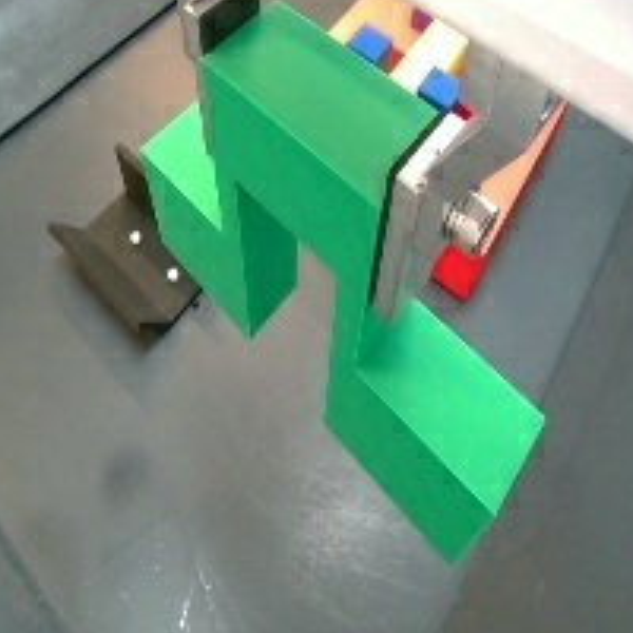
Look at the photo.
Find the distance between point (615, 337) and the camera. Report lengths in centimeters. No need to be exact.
41
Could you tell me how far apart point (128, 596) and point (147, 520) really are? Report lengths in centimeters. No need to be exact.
4
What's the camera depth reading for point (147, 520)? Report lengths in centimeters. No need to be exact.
36
